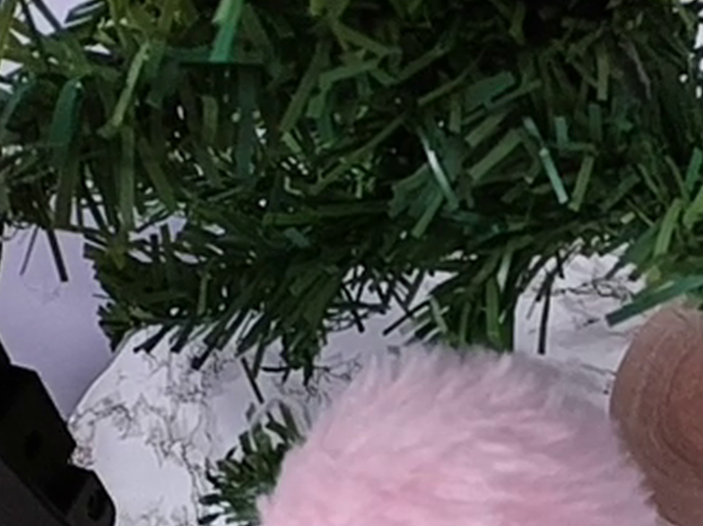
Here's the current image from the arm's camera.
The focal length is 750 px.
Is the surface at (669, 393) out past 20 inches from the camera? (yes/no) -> No
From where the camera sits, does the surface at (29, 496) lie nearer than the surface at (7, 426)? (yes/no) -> Yes
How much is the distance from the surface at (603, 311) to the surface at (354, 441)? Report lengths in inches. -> About 11.4 inches, straight-line.
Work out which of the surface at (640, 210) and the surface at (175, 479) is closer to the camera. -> The surface at (640, 210), it seems.
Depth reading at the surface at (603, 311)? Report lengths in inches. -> Approximately 13.4 inches.
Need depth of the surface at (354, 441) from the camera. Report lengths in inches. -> I'd estimate 3.0 inches.
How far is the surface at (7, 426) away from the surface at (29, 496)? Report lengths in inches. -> Just about 2.1 inches.
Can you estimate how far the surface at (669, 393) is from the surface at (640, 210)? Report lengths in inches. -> roughly 4.7 inches
